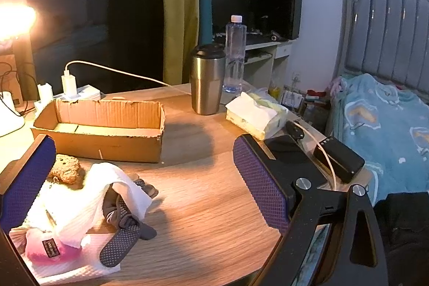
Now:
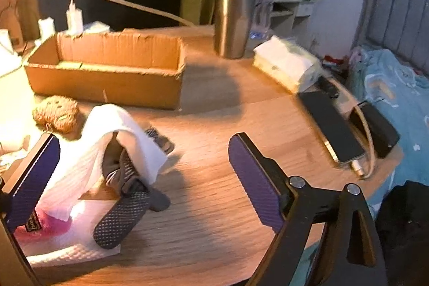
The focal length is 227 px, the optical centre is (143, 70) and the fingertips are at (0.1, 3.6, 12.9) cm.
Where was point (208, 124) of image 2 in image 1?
[185, 173]
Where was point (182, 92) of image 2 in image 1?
[163, 149]
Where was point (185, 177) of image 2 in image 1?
[167, 214]
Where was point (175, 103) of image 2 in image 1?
[157, 158]
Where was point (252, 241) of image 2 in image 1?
[222, 259]
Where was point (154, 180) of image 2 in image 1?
[143, 217]
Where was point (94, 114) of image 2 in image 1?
[93, 169]
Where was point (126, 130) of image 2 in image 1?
[120, 182]
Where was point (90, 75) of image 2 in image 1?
[87, 139]
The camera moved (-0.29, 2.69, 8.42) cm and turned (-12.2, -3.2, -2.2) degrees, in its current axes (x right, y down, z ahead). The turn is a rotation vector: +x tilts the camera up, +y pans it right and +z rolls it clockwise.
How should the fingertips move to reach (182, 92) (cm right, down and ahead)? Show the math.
Same point in image 1: (163, 149)
Lens distortion: small
Corrected for the turn = (163, 149) rotated by (12.2, 3.2, 2.2) degrees = (173, 99)
Shift in x = 173 − 182 = -9 px, too small to triangulate
Depth by eye ≈ 38.1 cm
Right of the camera = (x − centre x) × depth / focal length = (182 − 143) × 38.1 / 227 = 6.5 cm
Down from the camera = (y − centre y) × depth / focal length = (92 − 70) × 38.1 / 227 = 3.7 cm
Offset = (right, down, depth) − fingertips = (6.5, 3.7, 38.1) − (0.1, 3.6, 12.9) = (6.4, 0.1, 25.2) cm
Would the fingertips close on that exact spot? no
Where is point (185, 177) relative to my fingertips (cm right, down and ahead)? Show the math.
Same point in image 1: (167, 214)
Lens distortion: too large to triangulate
Depth by eye ≈ 23.9 cm
Right of the camera ≈ 4.8 cm
Down from the camera ≈ 12.4 cm
Offset = (right, down, depth) − fingertips = (4.8, 12.4, 23.9) − (0.1, 3.6, 12.9) = (4.7, 8.8, 11.0) cm
Would the fingertips close on that exact spot? no
